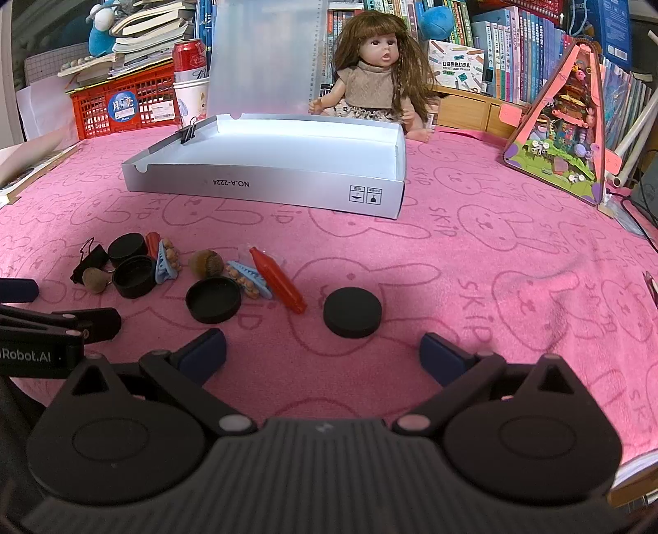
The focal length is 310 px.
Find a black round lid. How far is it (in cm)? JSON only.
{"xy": [353, 312], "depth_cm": 16.8}
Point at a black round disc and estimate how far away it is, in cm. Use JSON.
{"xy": [128, 245], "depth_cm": 20.0}
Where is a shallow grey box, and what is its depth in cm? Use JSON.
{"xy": [307, 160], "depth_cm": 35.2}
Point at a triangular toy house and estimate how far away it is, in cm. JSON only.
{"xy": [558, 143], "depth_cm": 34.2}
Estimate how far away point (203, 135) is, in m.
0.422
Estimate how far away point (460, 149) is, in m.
0.450
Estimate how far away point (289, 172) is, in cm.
24.7
